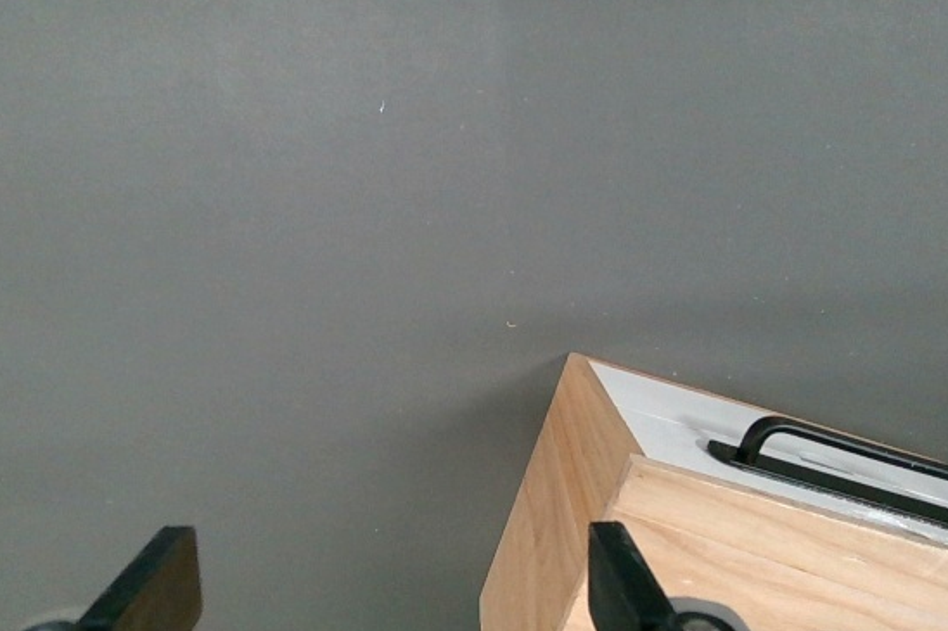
Along where the gripper points, the separation between its tips and the black handle at (x=891, y=458) is 9.7 inches.
Taken left-right from the claw, the black handle at (x=891, y=458) is located 11.5 inches right.
